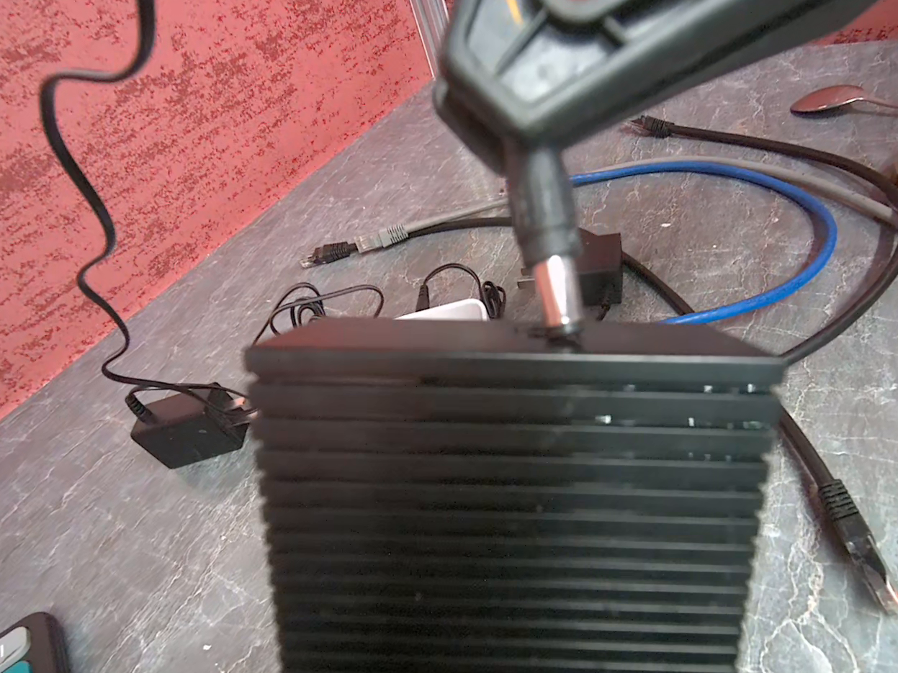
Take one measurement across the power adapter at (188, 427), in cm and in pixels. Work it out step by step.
Actual span ≈ 4.1 cm
Edges: (178, 393), (199, 460)
Span in pixels = √((199 − 178)² + (460 − 393)²) = 70 px
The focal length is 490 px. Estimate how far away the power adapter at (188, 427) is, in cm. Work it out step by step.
Depth = focal length × actual span ÷ span in pixels = 490 × 4.1 ÷ 70 = 28.7 cm
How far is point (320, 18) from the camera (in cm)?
57.1
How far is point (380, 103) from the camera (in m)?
0.661
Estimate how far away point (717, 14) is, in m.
0.058
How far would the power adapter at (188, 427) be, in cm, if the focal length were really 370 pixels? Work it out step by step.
Depth = focal length × actual span ÷ span in pixels = 370 × 4.1 ÷ 70 = 21.7 cm
